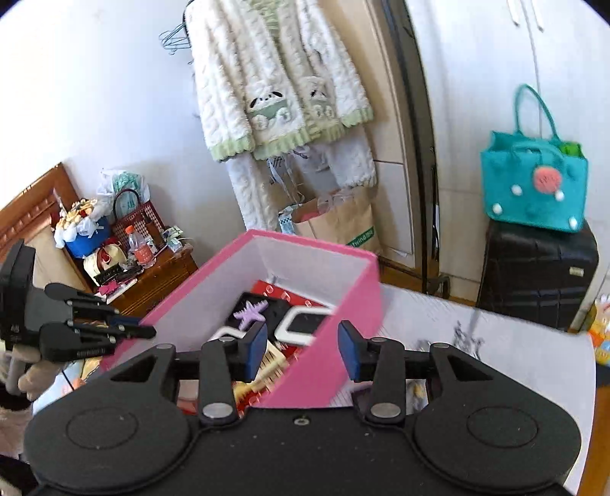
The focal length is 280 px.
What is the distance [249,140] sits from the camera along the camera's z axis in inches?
28.56

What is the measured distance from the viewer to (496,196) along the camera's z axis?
58.0 cm

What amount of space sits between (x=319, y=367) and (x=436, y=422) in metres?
0.201

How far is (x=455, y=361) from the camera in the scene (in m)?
0.077

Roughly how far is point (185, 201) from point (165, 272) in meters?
0.478

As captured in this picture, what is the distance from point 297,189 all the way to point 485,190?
998 millimetres

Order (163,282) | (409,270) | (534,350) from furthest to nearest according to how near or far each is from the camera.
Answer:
(409,270), (163,282), (534,350)

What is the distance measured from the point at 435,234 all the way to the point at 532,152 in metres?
0.607

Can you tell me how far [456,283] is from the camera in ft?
3.429

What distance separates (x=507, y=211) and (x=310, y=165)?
939 millimetres

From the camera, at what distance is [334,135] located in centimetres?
89.0

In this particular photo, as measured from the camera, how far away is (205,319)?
1.250 feet

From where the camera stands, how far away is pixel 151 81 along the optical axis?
97.3 centimetres

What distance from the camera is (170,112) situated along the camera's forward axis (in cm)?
109.9

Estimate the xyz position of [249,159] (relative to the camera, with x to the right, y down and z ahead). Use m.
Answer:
(-0.158, -0.323, 0.829)

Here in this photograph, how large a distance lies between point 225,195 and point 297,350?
1265mm

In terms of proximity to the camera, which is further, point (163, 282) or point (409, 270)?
point (409, 270)

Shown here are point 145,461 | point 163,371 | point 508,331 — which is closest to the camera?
point 145,461

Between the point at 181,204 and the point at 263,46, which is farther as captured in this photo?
the point at 181,204

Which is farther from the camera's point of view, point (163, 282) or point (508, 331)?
point (163, 282)

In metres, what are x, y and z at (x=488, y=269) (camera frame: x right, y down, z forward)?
(0.520, 0.014, 0.662)

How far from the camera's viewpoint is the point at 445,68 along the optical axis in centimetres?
58.9

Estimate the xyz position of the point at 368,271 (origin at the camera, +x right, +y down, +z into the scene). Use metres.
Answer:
(0.068, 0.008, 0.278)
